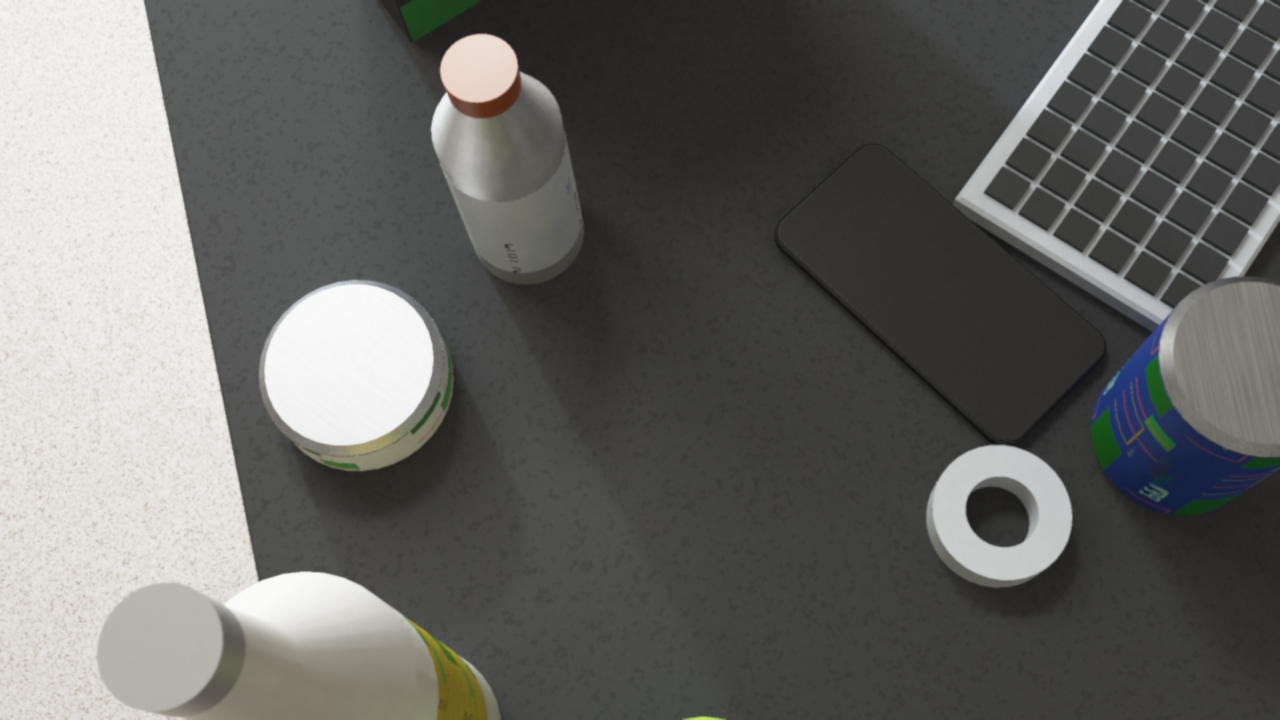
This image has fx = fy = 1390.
How much distance lies between pixel (213, 387) and the can @ (356, 375), point to point?
A) 33.4 inches
B) 13.8 inches
C) 8.9 inches
D) 21.5 inches
=> A)
Would you say the can @ (356, 375) or pixel (1225, 340) is farther from the camera?
A) pixel (1225, 340)
B) the can @ (356, 375)
=> B)
depth from camera for the bottle @ (507, 162)
A) 12.5 inches
B) 22.3 inches
=> B)
